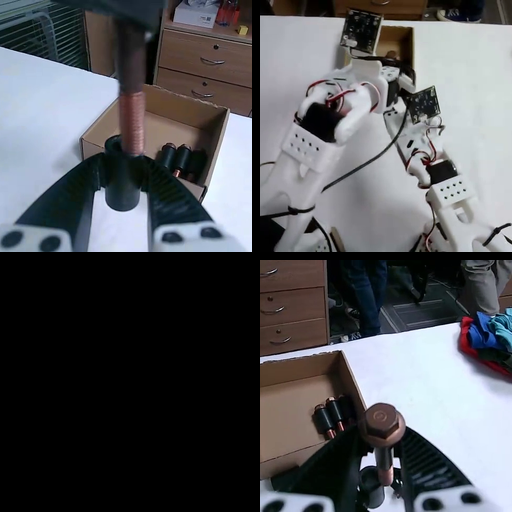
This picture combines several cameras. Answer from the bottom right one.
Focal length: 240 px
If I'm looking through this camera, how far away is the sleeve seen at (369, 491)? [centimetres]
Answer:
16.5 centimetres
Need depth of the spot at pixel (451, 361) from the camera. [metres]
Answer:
0.493 metres
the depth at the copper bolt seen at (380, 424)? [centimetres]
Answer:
11.0 centimetres
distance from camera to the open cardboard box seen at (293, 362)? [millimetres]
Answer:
378 millimetres
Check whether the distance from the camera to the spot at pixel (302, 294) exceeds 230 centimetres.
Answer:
No
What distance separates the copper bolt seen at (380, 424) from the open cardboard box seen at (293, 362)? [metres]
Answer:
0.309 metres
